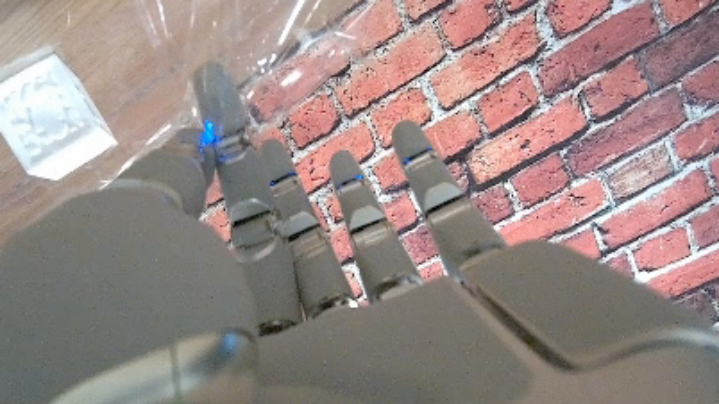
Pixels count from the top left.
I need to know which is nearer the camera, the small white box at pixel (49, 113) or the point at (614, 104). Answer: the small white box at pixel (49, 113)
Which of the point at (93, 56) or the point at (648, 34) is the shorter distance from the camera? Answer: the point at (93, 56)
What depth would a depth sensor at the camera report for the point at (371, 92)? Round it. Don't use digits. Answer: sixty-eight centimetres
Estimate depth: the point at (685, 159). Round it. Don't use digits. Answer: seventy-five centimetres
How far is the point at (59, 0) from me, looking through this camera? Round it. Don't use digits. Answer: twenty centimetres
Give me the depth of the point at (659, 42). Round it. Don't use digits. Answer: seventy-one centimetres
